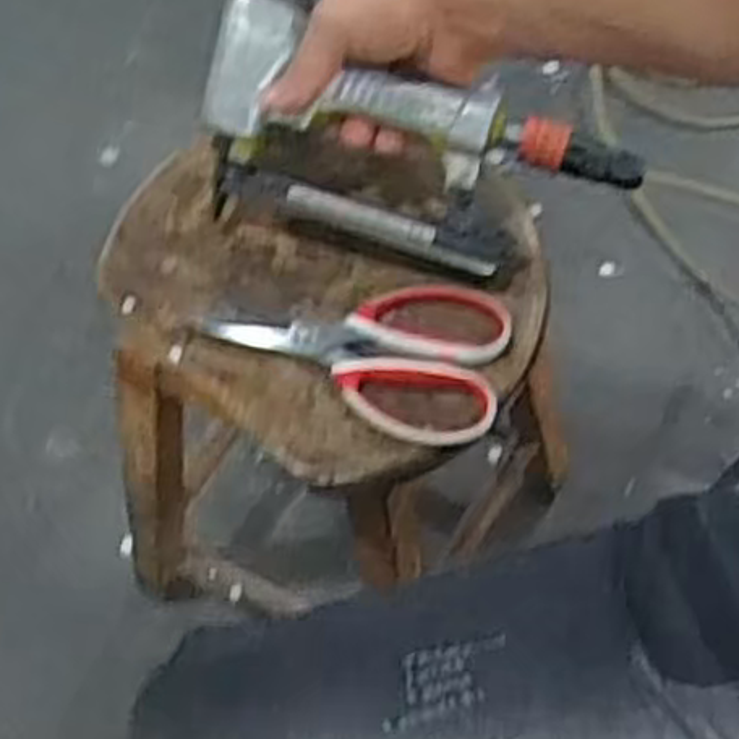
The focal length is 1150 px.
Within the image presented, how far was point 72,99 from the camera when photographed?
1342 millimetres

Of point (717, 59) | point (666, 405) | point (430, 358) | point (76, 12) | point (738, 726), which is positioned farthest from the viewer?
point (76, 12)

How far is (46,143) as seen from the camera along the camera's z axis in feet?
4.45

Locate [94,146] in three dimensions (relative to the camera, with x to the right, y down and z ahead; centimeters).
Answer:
(-30.9, -25.3, 136.0)

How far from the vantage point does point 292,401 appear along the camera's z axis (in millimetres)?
665

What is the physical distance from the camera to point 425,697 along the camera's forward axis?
0.48 meters

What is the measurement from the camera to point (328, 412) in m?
0.66

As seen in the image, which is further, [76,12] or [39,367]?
[76,12]

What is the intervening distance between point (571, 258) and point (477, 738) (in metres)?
0.78

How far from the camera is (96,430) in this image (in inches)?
45.41

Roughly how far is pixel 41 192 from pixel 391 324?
2.697ft

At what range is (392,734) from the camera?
47.9 cm

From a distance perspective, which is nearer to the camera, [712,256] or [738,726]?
[738,726]

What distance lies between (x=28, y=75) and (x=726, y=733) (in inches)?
44.31

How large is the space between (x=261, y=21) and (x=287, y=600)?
1.618ft

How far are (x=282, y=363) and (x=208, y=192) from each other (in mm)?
124

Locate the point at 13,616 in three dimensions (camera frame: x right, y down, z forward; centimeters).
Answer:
(-32.4, 22.9, 108.6)

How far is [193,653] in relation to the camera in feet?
1.82

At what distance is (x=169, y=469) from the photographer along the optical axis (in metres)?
0.79

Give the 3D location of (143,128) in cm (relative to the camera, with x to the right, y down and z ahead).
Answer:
(-24.9, -26.8, 133.1)

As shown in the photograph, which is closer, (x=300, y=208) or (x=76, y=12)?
(x=300, y=208)

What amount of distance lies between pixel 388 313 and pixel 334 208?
0.227 ft

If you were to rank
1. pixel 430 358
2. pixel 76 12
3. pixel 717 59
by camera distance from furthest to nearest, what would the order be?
pixel 76 12, pixel 430 358, pixel 717 59
